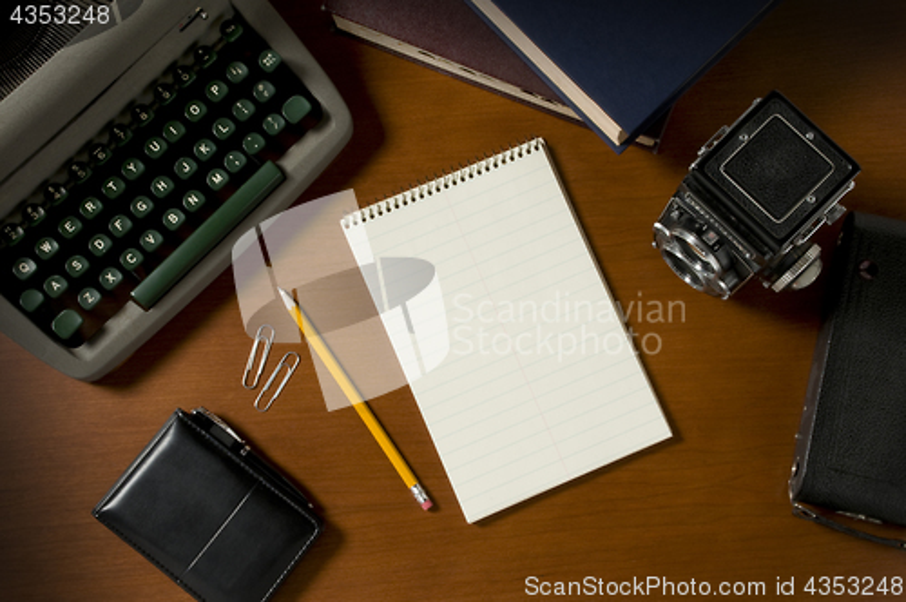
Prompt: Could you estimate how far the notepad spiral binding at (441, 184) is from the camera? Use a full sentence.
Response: The notepad spiral binding at (441, 184) is at a depth of 0.670 m.

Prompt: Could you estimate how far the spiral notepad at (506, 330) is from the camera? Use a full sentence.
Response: The spiral notepad at (506, 330) is at a depth of 0.659 m.

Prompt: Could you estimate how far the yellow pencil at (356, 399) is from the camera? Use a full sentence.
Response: The yellow pencil at (356, 399) is at a depth of 0.653 m.

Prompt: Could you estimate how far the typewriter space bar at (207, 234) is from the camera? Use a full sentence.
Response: The typewriter space bar at (207, 234) is at a depth of 0.636 m.

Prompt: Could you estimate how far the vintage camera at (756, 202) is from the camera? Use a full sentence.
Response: The vintage camera at (756, 202) is at a depth of 0.555 m.

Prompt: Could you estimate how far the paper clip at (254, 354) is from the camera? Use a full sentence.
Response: The paper clip at (254, 354) is at a depth of 0.662 m.

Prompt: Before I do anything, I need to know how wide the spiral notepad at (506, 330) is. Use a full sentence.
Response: The spiral notepad at (506, 330) measures 0.150 m across.

